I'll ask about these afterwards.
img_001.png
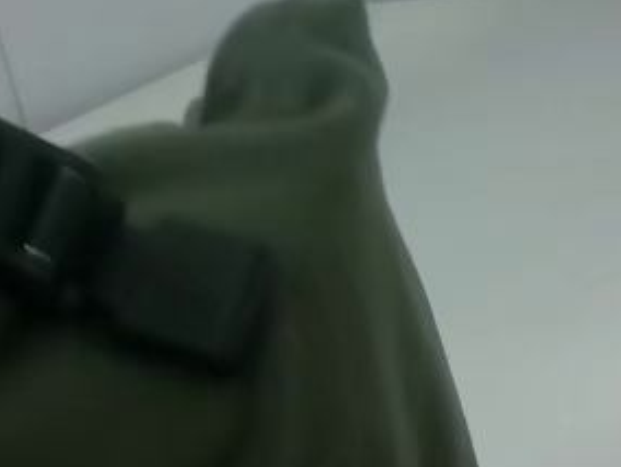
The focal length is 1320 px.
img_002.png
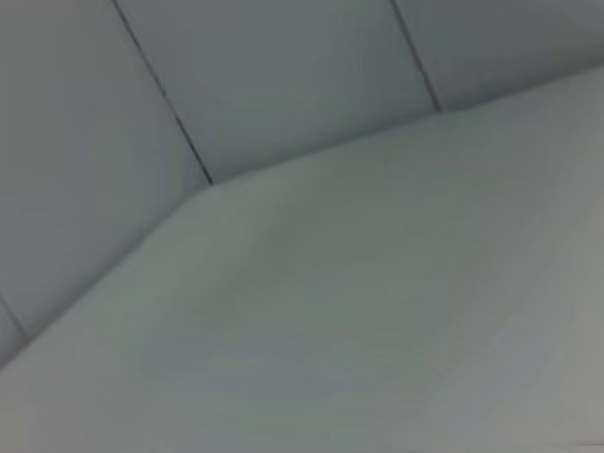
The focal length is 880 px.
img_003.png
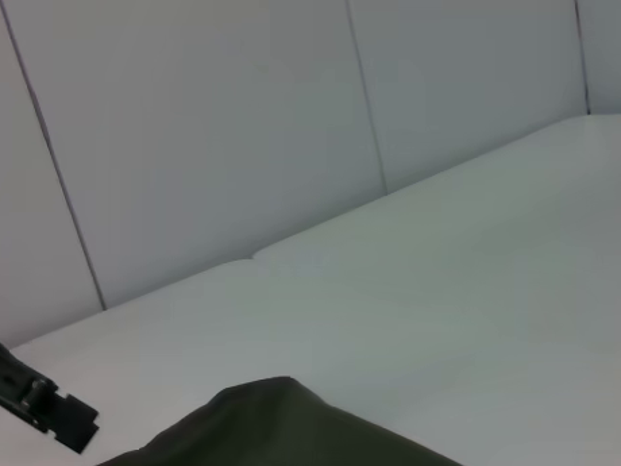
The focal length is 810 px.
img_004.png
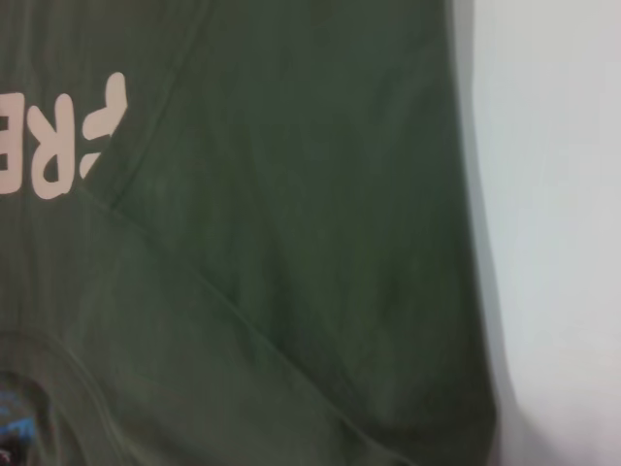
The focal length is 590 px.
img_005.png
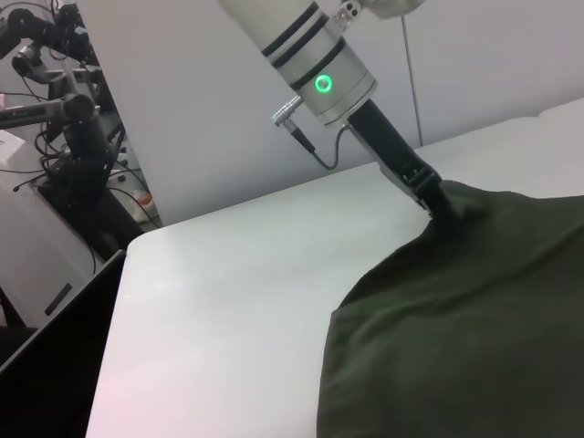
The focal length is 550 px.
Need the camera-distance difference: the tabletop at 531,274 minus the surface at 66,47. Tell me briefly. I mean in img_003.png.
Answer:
Close to -14.6 cm.
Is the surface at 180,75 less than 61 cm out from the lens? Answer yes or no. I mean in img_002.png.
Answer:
No.
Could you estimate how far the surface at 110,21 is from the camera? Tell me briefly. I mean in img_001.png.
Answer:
It's 108.6 cm away.
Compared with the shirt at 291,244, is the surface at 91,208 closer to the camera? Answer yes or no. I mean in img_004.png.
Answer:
No.
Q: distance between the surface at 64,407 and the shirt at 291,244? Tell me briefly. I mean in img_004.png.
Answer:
Roughly 15.1 cm in a straight line.
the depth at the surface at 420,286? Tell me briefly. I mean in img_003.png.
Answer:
Looks like 69.0 cm.
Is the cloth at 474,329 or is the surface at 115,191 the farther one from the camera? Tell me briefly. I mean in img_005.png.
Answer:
The surface at 115,191 sits farther back.
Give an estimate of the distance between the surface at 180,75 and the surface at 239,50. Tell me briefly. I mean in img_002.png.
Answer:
My estimate is 10.9 cm.
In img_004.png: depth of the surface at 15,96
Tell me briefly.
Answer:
The surface at 15,96 sits about 31.3 cm away.
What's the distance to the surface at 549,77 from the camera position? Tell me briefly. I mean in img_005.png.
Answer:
Depth: 79.4 cm.
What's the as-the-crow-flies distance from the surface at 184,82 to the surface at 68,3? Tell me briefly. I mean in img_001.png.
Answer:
About 11.4 cm, straight-line.
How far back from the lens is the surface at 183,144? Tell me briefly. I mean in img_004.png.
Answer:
25.8 cm or so.
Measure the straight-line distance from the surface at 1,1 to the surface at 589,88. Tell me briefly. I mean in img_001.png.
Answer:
Somewhere around 45.9 cm.
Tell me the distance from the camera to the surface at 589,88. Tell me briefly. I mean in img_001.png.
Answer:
It's 80.6 cm away.
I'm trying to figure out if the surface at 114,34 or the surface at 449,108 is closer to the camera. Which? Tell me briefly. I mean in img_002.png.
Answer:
The closer one is the surface at 449,108.
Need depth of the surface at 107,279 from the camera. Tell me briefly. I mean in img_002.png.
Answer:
Roughly 107.8 cm from the viewpoint.
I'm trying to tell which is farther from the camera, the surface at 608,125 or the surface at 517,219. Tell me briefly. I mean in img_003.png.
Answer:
I'd go with the surface at 608,125.
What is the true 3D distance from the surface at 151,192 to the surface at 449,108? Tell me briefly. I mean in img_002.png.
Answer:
Estimated: 41.4 cm.
